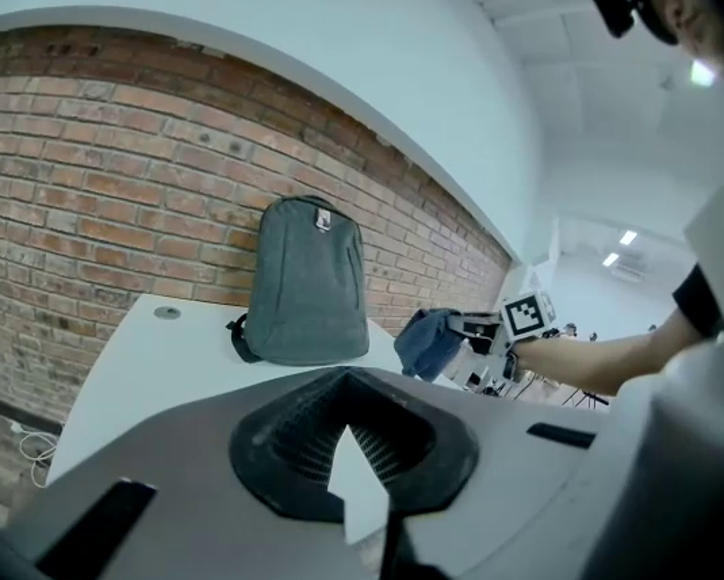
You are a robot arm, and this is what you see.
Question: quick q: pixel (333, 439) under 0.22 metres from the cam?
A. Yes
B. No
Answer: A. Yes

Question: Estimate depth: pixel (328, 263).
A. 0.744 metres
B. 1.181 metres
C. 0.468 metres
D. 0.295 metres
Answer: C. 0.468 metres

